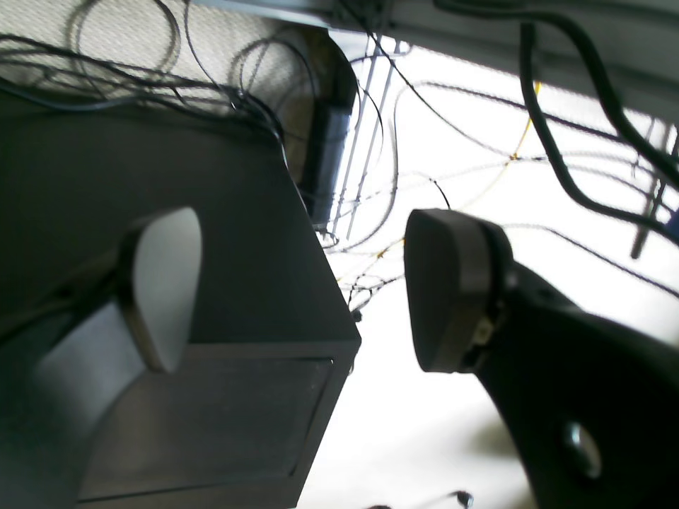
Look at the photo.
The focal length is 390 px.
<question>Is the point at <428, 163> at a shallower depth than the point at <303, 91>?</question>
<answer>No</answer>
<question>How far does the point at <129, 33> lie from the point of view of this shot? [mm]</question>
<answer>332</answer>
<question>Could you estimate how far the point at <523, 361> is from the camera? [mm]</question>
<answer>73</answer>
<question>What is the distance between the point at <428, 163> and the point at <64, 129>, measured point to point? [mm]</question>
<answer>380</answer>
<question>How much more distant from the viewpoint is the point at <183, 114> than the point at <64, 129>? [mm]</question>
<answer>68</answer>
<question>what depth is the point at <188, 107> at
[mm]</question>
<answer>376</answer>
